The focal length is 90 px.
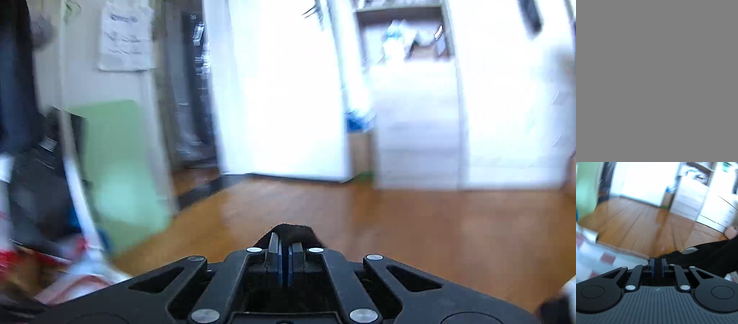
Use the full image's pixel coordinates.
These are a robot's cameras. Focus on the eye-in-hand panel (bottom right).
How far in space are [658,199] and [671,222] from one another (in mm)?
634

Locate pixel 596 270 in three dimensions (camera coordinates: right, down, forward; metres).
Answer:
(-0.245, 0.111, 0.306)

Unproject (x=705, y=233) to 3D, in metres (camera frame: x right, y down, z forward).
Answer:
(0.585, -0.111, 1.007)

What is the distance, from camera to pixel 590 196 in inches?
23.32

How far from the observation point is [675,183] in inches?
48.22

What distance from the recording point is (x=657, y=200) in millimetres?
1371

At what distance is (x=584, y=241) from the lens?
36.2 centimetres

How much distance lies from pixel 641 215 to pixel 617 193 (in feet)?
3.409

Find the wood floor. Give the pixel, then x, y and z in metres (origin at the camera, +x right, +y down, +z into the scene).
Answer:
[643,222], at (-0.113, -0.181, 0.786)

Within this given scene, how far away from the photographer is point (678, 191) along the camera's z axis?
117.6cm

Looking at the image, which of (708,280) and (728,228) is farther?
(728,228)

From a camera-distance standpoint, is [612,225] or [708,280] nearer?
[708,280]

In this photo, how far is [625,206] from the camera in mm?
1015

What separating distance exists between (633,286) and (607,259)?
0.369m

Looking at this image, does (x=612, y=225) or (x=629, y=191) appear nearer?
(x=612, y=225)

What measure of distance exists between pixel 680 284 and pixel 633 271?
0.047m

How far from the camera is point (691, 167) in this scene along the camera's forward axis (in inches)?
40.34

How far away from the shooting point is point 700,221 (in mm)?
1324
